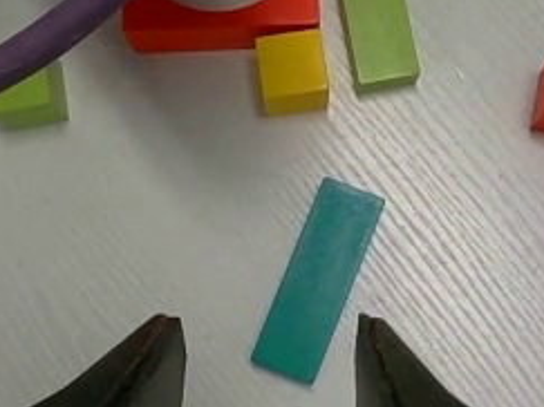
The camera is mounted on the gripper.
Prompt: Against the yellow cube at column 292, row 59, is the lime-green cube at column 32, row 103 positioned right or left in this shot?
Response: left

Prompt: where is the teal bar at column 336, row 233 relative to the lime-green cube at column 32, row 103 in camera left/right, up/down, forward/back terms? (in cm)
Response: right: 11.5 cm, then down: 4.9 cm, then forward: 0.6 cm

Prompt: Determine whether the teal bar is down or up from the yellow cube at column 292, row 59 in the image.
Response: down

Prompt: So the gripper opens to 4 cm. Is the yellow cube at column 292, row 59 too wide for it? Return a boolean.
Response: false

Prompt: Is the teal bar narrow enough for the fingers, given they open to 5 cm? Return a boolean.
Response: true

